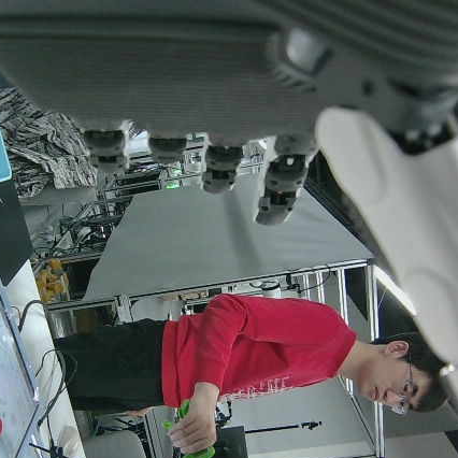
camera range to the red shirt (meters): 1.6
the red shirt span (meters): 0.6
